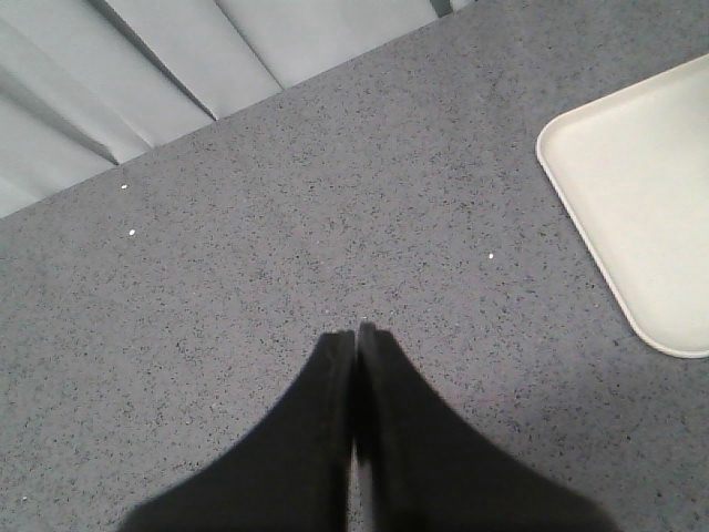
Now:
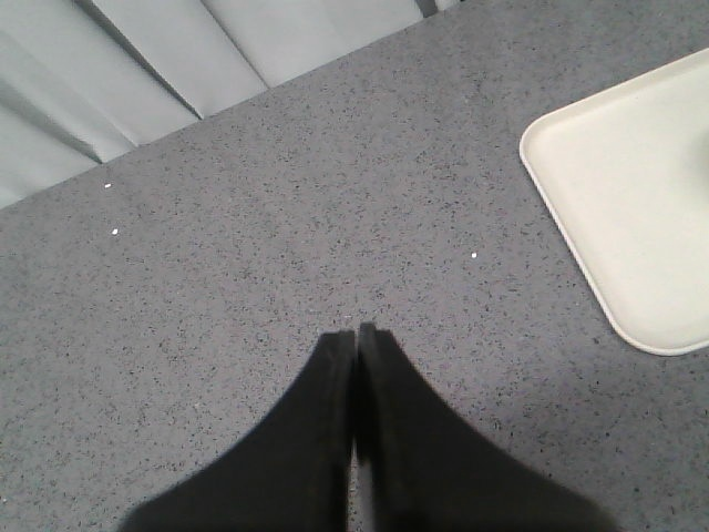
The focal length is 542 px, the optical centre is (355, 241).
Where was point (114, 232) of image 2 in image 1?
[131, 232]
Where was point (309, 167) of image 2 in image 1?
[324, 168]
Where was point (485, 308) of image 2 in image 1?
[503, 310]
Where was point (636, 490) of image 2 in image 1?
[658, 495]
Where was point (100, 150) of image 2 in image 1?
[116, 151]
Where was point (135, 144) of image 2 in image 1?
[151, 146]
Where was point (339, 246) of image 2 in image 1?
[355, 247]
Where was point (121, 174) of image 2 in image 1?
[137, 175]
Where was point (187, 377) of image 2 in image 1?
[204, 377]
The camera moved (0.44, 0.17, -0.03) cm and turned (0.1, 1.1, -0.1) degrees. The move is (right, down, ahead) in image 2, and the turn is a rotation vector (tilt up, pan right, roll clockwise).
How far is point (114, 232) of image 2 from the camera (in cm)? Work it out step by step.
Match in image 1: (131, 232)
Lens distortion: small
With the camera's turn undone = (131, 232) rotated by (-0.1, -1.1, 0.1) degrees = (119, 232)
Disparity in x = 119 - 114 = 5 px, too small to triangulate
Estimated depth ≈ 59.8 cm
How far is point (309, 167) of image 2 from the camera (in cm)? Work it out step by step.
Match in image 1: (324, 168)
Lens distortion: small
With the camera's turn undone = (324, 168) rotated by (-0.1, -1.1, 0.1) degrees = (314, 169)
Disparity in x = 314 - 309 = 5 px, too small to triangulate
Estimated depth ≈ 54.4 cm
